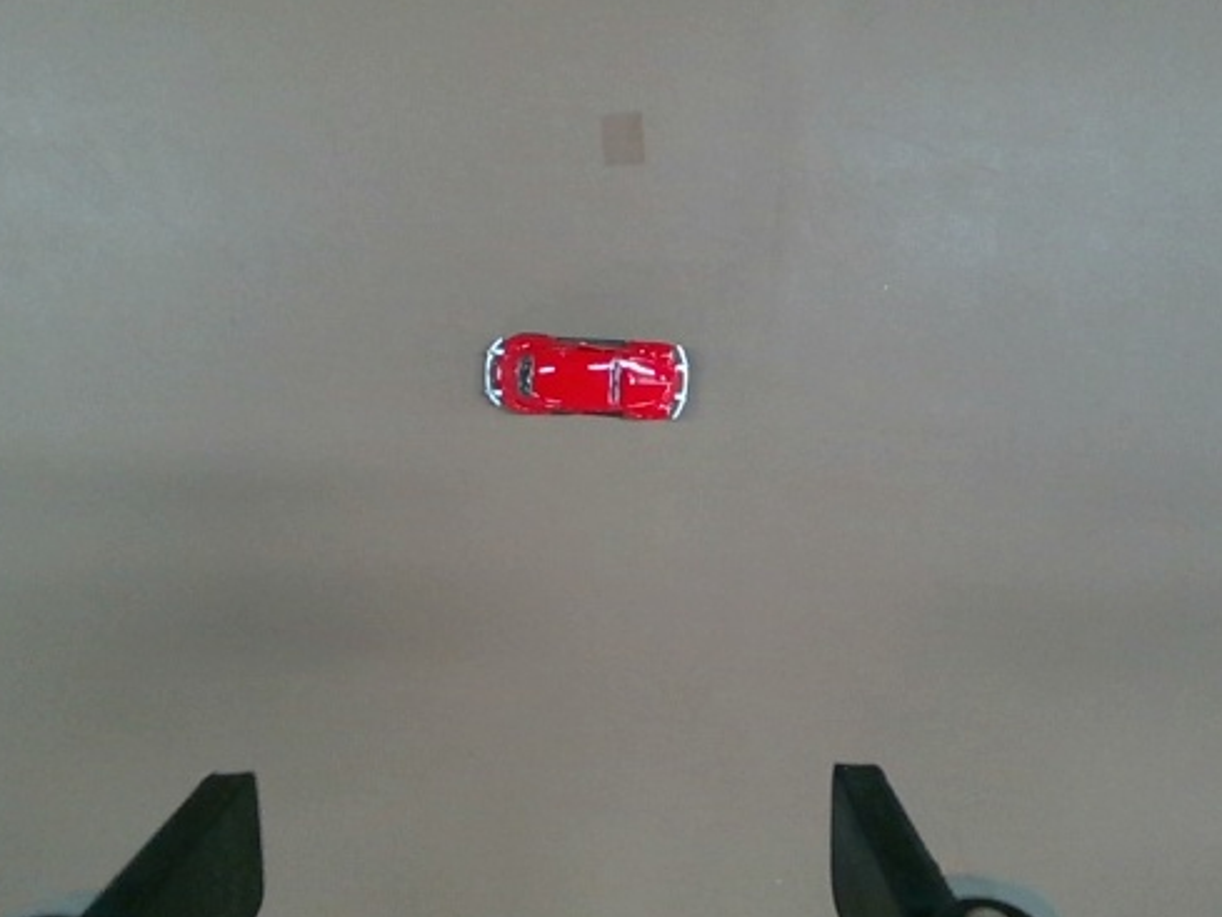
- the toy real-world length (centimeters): 12.1
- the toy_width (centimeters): 4.2
